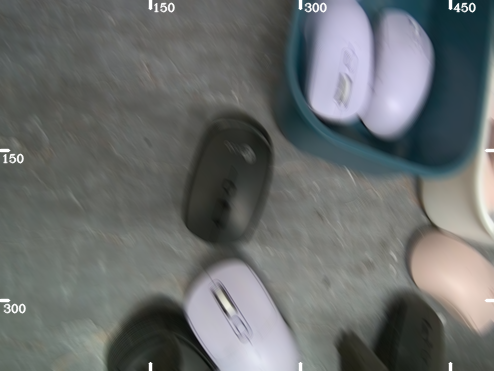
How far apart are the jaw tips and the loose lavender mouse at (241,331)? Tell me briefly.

Roughly 8.3cm.

